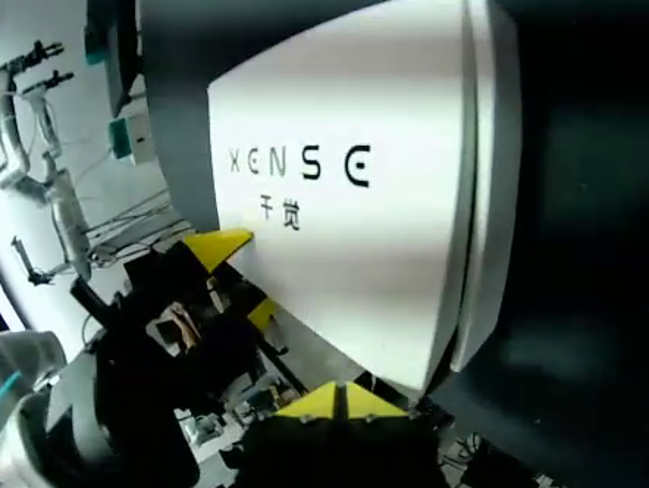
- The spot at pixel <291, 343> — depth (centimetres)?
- 264.6 centimetres
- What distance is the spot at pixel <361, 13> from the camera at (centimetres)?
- 8.5 centimetres
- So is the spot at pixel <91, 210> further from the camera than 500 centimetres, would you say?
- no
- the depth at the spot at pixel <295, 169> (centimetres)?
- 13.4 centimetres
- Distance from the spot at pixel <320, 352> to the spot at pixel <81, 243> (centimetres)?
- 180.2 centimetres
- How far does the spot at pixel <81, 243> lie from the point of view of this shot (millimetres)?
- 1246 millimetres
